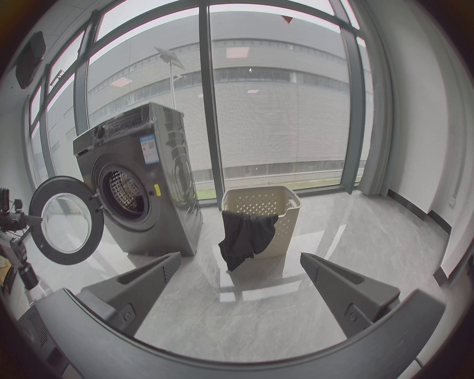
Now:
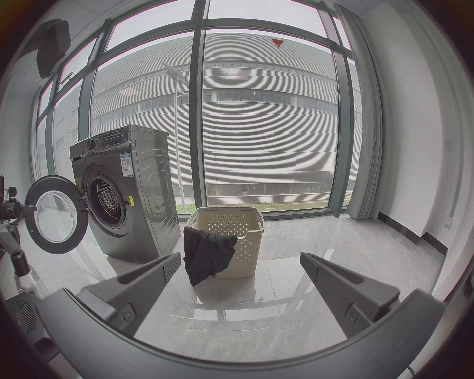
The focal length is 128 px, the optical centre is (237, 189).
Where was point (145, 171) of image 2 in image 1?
[169, 154]
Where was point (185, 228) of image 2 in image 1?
[223, 212]
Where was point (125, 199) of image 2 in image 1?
[149, 189]
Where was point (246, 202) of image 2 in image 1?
[264, 182]
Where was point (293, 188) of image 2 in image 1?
[309, 166]
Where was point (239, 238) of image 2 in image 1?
[279, 217]
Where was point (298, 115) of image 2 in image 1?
[312, 92]
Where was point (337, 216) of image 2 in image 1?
[350, 192]
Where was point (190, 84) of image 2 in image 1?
[202, 61]
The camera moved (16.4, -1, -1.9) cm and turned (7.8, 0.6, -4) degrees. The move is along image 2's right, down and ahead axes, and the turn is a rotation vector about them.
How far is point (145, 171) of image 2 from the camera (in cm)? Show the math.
Same point in image 1: (169, 154)
Lens distortion: too large to triangulate
Depth ≈ 56.8 cm
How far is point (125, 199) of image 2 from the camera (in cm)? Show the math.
Same point in image 1: (149, 189)
Lens distortion: too large to triangulate
Depth ≈ 52.7 cm
